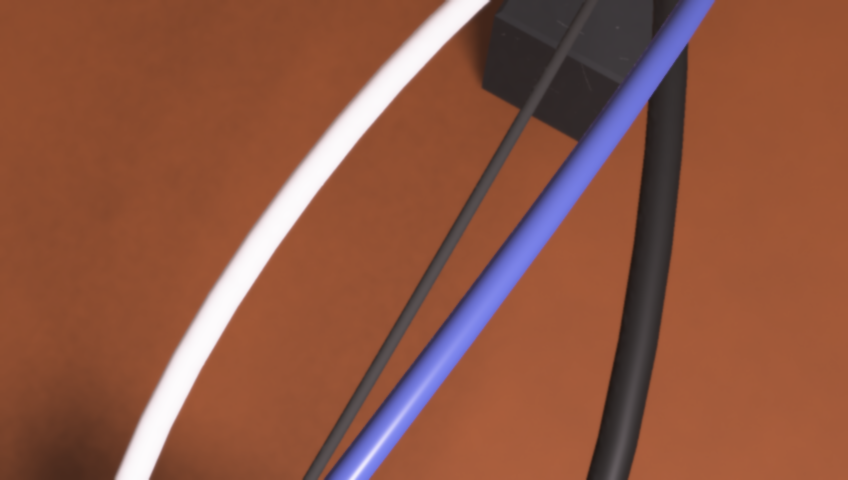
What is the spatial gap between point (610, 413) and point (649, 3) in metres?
0.221

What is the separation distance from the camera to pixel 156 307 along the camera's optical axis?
53.4cm

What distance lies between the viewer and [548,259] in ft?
1.783

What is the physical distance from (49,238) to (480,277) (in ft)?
1.210

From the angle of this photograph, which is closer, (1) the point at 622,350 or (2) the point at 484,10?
(1) the point at 622,350

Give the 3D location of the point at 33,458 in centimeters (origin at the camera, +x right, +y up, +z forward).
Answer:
(-16.7, -9.3, 51.6)

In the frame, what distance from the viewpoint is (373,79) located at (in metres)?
0.351

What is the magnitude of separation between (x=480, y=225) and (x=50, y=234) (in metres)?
0.193

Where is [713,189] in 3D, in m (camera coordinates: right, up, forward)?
(0.133, 0.023, 0.554)

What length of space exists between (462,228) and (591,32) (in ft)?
0.620

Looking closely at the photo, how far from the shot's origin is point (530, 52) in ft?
1.639

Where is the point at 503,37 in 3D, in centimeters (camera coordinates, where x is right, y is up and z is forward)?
(3.3, 8.4, 50.1)

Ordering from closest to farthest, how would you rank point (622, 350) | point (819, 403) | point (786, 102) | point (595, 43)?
point (622, 350), point (595, 43), point (819, 403), point (786, 102)

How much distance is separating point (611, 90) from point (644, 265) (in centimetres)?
17.4

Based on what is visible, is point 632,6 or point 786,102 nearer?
point 632,6

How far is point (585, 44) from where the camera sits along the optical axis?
1.583 feet

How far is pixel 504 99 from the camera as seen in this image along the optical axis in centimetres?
55.9

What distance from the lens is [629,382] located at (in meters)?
0.323

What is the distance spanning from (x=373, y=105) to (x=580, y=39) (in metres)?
0.161

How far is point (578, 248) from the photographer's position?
0.545 m

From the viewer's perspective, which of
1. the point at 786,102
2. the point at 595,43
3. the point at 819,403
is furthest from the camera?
the point at 786,102

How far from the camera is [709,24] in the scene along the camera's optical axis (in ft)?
1.886
